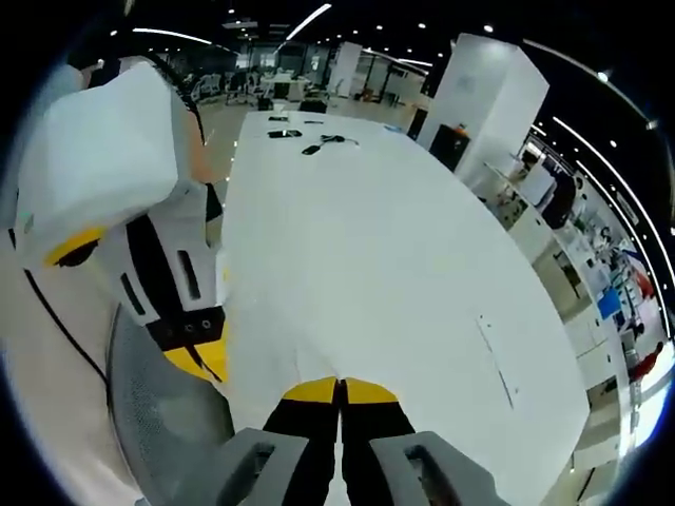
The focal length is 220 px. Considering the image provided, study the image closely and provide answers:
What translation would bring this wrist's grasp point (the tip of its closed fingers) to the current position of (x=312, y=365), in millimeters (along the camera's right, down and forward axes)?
(-55, 103, 223)

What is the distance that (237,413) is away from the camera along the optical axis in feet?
0.878

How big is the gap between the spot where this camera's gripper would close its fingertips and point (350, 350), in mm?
269

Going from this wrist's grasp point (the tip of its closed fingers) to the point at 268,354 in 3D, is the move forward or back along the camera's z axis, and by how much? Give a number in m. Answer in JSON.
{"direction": "forward", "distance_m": 0.215}

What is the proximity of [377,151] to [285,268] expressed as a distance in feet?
2.921

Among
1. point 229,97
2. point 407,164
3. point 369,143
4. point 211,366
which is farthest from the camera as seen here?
point 229,97

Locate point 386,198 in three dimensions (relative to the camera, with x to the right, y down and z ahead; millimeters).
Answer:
(165, -249, 726)

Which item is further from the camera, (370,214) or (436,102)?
(436,102)

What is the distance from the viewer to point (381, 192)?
2.450ft

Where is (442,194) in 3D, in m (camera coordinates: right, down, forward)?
(0.470, -0.348, 0.890)

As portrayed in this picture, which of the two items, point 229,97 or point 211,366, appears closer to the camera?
point 211,366

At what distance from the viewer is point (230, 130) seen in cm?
286.3

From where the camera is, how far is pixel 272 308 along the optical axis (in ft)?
1.302

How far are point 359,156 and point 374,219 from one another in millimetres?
466

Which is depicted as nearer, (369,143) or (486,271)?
(486,271)

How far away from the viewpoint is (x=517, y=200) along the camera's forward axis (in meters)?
3.194

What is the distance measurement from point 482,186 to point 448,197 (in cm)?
264.2

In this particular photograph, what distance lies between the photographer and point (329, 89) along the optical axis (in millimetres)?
4401

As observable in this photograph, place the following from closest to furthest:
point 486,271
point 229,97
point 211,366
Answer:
point 211,366, point 486,271, point 229,97

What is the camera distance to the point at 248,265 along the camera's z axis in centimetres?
44.0

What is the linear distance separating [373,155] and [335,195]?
19.00 inches

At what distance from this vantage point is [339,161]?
83.3 cm

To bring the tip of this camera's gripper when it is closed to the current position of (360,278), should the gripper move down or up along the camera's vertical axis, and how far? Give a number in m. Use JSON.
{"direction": "up", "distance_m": 0.039}

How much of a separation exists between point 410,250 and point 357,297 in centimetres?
23.6

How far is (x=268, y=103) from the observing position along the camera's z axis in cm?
374.3

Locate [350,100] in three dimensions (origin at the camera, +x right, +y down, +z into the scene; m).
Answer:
(0.336, -4.749, 4.862)

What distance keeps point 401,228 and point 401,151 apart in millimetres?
783
